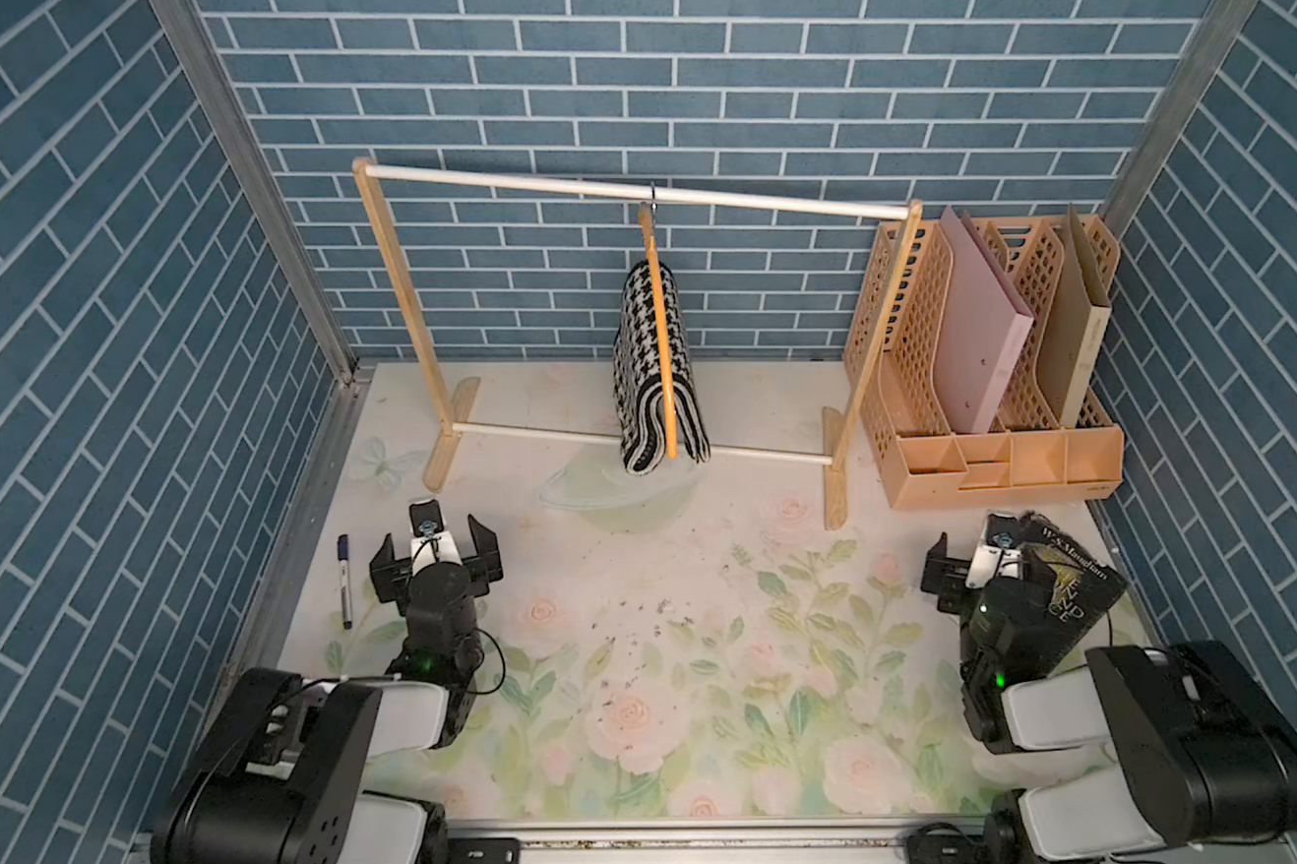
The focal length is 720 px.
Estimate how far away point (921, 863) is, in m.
0.757
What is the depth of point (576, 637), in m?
0.925
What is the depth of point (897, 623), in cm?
93.9
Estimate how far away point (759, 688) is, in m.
0.885
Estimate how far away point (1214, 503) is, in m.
0.871
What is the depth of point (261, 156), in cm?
97.4
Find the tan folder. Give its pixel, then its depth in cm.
(1080, 310), 90.1 cm
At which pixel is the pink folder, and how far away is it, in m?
(986, 323), 0.890 m
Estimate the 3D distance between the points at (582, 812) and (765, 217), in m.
0.811
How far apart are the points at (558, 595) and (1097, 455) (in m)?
0.809
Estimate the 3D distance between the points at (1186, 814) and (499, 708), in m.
0.678
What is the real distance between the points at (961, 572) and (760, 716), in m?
0.292
